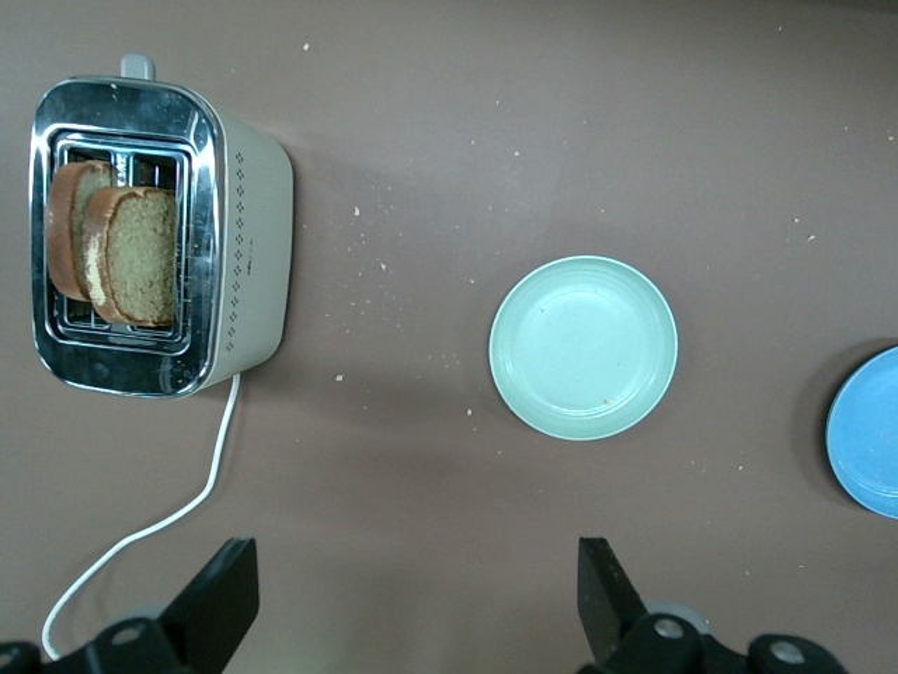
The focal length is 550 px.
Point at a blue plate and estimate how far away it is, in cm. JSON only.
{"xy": [862, 427], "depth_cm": 58.2}
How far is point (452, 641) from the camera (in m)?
0.654
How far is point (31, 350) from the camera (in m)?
0.627
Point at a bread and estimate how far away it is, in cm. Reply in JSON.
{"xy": [129, 221], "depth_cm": 39.5}
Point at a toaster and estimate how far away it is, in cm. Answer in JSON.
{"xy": [163, 139], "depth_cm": 41.0}
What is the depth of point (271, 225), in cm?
52.2
